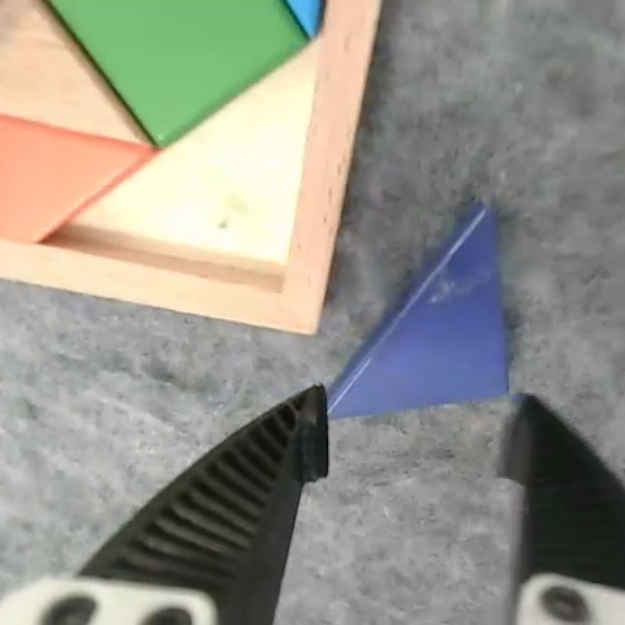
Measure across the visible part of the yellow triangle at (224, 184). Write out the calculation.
True span ≈ 3.4 cm
Opposite edges: (189, 134), (281, 262)
Span in the image = sqrt((281 - 189)^2 + (262 - 134)^2) = 158 px
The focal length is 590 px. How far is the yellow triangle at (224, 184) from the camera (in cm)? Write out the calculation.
Depth = focal length * true span / span in the image = 590 * 3.4 / 158 = 12.7 cm
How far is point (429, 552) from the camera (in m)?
0.18
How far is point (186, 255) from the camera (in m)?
0.14
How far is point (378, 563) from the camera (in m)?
0.18
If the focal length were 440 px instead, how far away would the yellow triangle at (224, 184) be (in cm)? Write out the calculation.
Depth = focal length * true span / span in the image = 440 * 3.4 / 158 = 9.5 cm
